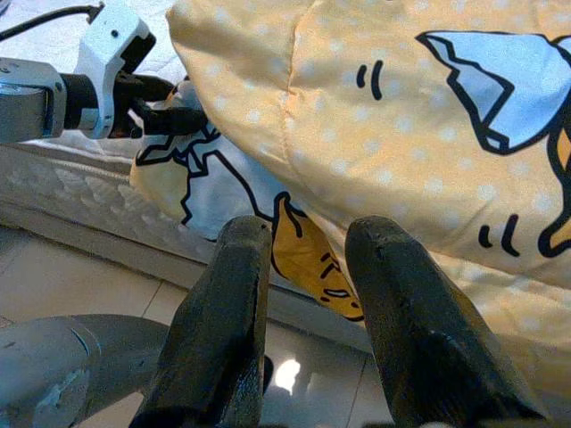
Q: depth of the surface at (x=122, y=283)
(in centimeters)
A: 93.2 cm
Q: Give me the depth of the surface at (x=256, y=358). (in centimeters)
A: 6.3 cm
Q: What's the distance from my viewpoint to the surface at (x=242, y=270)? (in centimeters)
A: 7.0 cm
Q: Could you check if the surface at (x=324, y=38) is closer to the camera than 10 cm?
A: No
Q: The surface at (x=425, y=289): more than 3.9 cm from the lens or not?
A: Yes
